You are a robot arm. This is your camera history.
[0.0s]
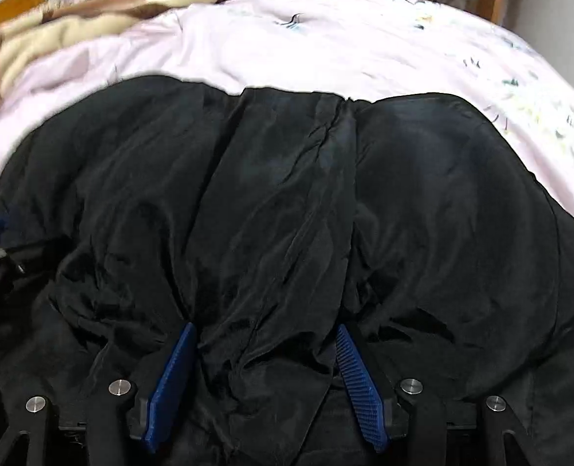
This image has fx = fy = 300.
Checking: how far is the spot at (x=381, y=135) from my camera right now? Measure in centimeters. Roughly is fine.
15 cm
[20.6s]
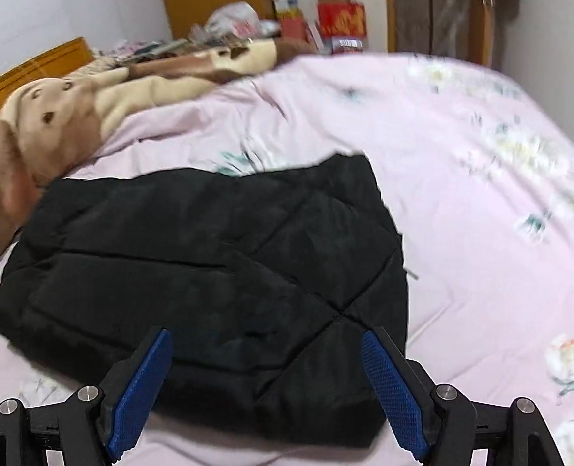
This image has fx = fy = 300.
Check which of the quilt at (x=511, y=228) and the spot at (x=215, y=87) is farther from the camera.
the spot at (x=215, y=87)
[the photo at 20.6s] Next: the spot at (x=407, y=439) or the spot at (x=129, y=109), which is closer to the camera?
the spot at (x=407, y=439)
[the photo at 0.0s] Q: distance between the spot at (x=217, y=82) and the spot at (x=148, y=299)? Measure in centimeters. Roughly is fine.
29 cm
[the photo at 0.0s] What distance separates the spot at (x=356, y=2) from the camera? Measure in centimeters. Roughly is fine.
62 cm
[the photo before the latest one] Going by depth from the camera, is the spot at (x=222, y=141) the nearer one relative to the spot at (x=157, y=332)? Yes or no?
no
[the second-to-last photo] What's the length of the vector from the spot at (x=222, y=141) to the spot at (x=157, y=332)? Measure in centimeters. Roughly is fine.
10 cm
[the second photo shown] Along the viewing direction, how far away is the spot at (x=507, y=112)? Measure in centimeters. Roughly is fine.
59 cm
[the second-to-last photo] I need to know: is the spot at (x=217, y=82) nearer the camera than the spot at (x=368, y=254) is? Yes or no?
no
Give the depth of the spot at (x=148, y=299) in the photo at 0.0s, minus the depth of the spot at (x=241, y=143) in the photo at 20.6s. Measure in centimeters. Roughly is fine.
-47 cm
